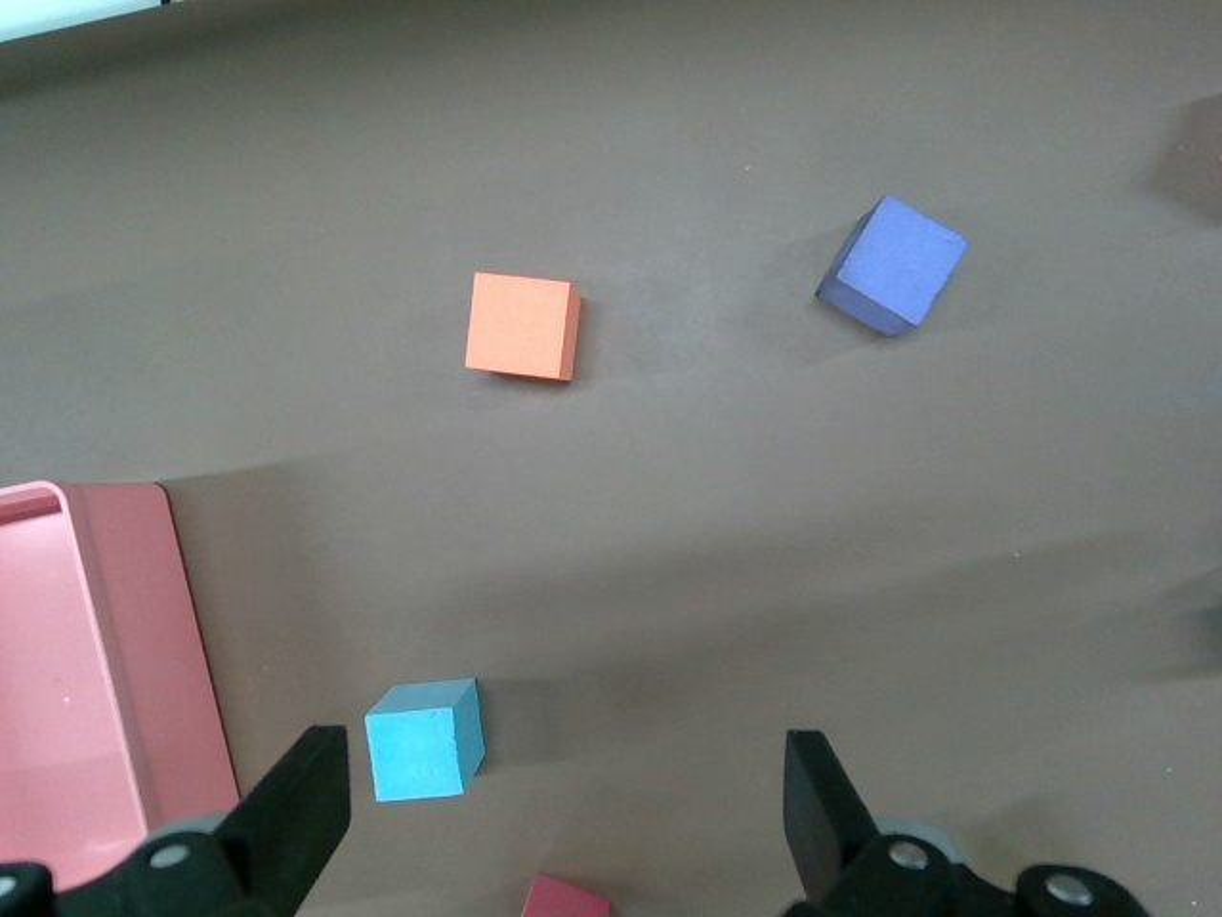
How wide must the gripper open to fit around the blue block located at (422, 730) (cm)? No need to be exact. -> Approximately 8 centimetres.
